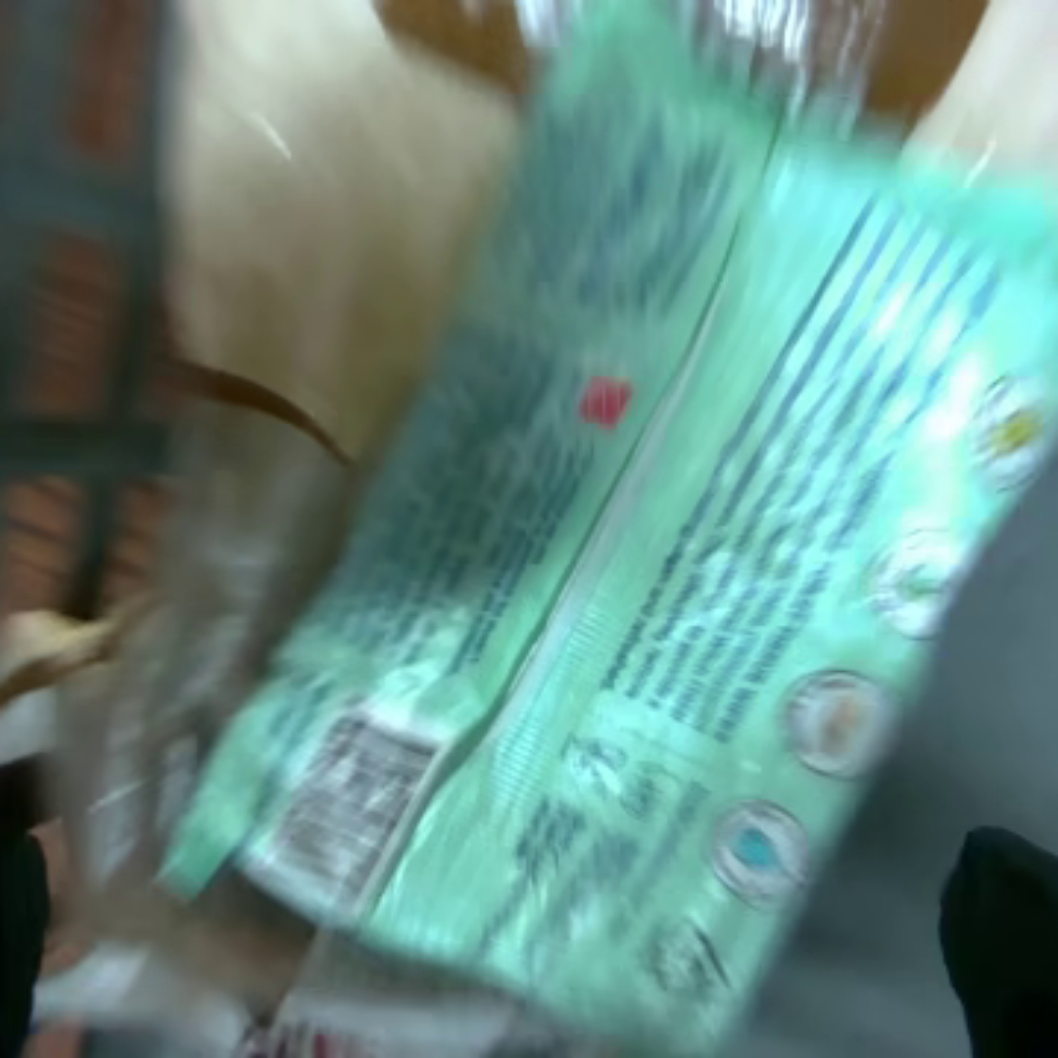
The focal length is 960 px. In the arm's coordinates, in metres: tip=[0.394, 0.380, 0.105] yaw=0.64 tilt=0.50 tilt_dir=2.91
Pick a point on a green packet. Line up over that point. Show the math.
Green packet: pixel (553, 745)
Where the gripper would land: (529, 801)
Offset right in the image ≈ 0.003 m
Offset up in the image ≈ 0.007 m
Image right, in the arm's axes = (cos(yaw), sin(yaw)) = (cos(0.64), sin(0.64)) = (0.802, 0.597)
Image up, in the arm's axes = (-sin(yaw), cos(yaw)) = (-0.597, 0.802)
Move = offset right * image right + offset up * image up = 0.003 * (0.802, 0.597) + 0.007 * (-0.597, 0.802) = (-0.002, 0.007) m
Goal = tip + move = (0.394, 0.380) + (-0.002, 0.007) = (0.392, 0.387) m
Distance to move = sqrt((-0.002)^2 + 0.007^2) = 0.007 m
Lined up already (within 0.02 m)? 0.007 < 0.02, so yes
